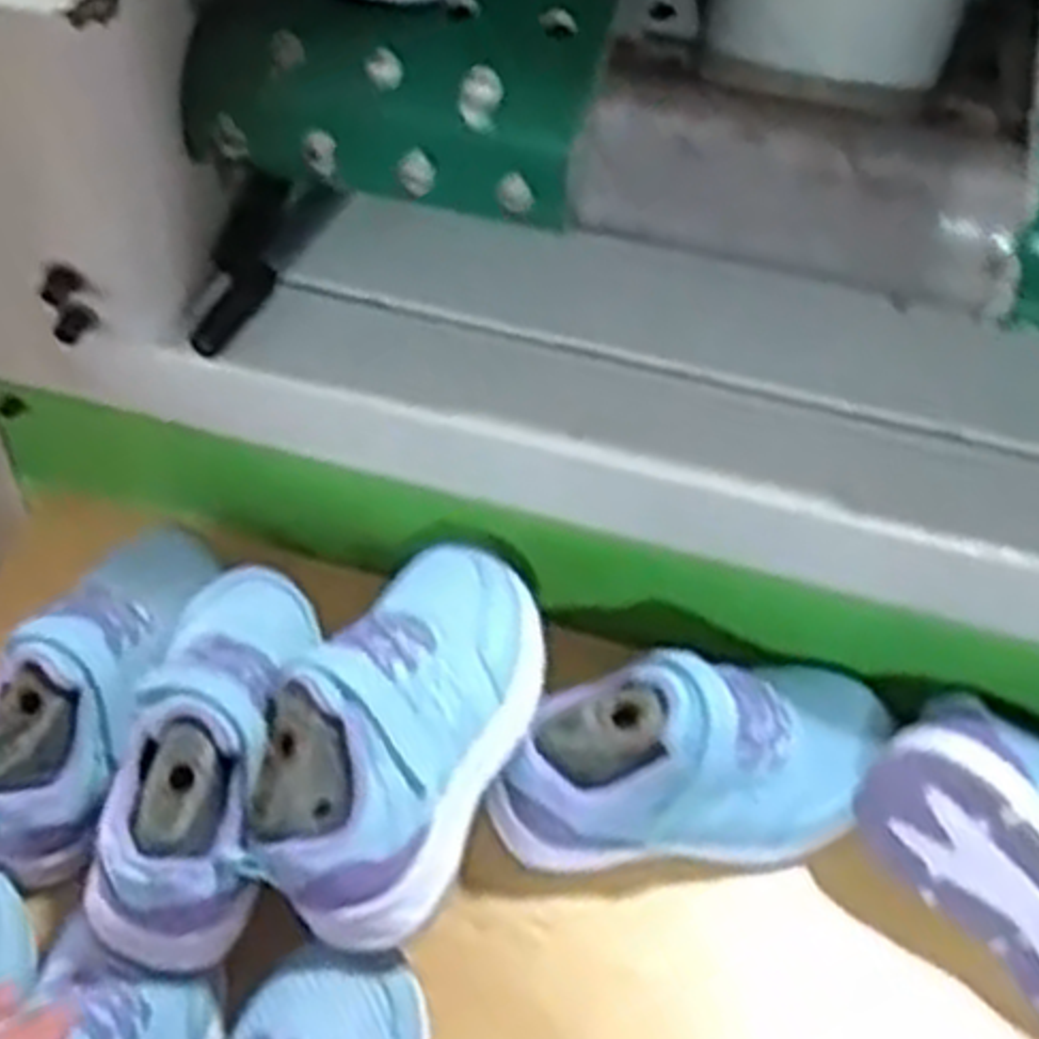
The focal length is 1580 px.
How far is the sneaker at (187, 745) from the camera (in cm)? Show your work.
Opposite edges: (250, 565), (150, 970)
Physical span across the line of sight ≈ 15.3 cm
Span in pixels = √((250 - 150)² + (970 - 565)²) = 417 px
Depth = focal length · physical span / span in pixels = 1580 · 15.3 / 417 = 58.0 cm
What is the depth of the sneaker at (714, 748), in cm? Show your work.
Opposite edges: (502, 772), (876, 758)
Physical span across the line of sight ≈ 14.2 cm
Span in pixels = √((876 - 502)² + (772 - 758)²) = 374 px
Depth = focal length · physical span / span in pixels = 1580 · 14.2 / 374 = 60.0 cm
